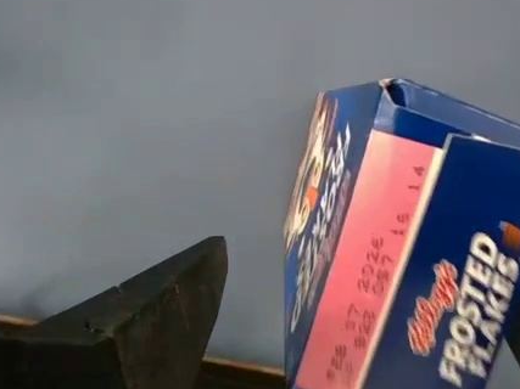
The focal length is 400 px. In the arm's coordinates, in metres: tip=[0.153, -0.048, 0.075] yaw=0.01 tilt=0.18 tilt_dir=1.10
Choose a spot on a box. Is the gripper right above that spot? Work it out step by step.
Box: at (428, 187)
Spot straight below the gripper: (355, 253)
Offset right in the image ≈ 0.006 m
Offset up in the image ≈ 0.025 m
Image right, in the arm's axes = (cos(yaw), sin(yaw)) = (cos(0.01), sin(0.01)) = (1.000, 0.010)
Image up, in the arm's axes = (-sin(yaw), cos(yaw)) = (-0.010, 1.000)
Move = offset right · image right + offset up · image up = 0.006 · (1.000, 0.010) + 0.025 · (-0.010, 1.000) = (0.006, 0.025) m
Goal = tip + move = (0.153, -0.048) + (0.006, 0.025) = (0.159, -0.023) m
Length of the move = √(0.006² + 0.025²) = 0.026 m
Lined up (within 0.02 m)? 0.026 ≥ 0.02, so no
